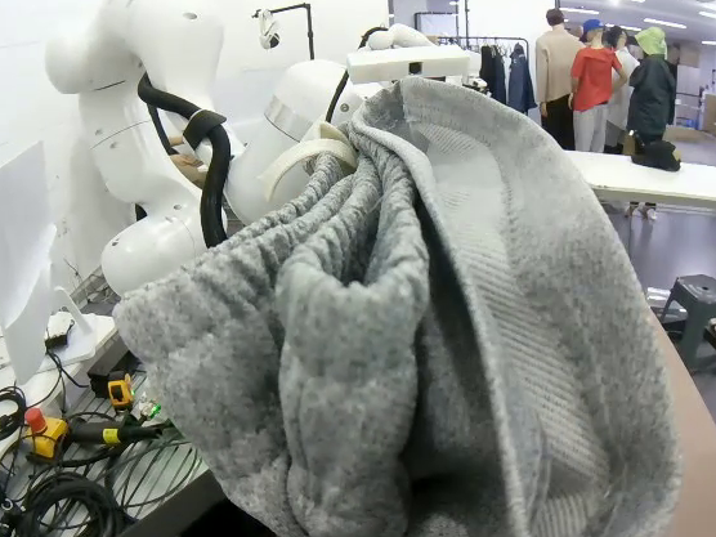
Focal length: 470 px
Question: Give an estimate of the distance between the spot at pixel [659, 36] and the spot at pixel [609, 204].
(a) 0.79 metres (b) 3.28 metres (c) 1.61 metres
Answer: c

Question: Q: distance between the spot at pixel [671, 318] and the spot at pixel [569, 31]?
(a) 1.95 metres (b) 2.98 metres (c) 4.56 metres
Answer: b

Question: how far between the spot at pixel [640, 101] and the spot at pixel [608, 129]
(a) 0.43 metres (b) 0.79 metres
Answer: a

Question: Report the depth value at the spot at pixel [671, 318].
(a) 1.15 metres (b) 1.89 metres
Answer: b

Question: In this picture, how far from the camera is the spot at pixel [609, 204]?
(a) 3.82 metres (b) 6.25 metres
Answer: a

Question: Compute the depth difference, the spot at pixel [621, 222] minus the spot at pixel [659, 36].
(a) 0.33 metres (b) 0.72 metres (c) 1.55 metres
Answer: b

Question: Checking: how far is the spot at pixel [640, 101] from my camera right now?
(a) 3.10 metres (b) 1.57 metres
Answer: a

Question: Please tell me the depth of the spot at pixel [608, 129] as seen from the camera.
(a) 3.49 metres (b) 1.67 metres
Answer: a

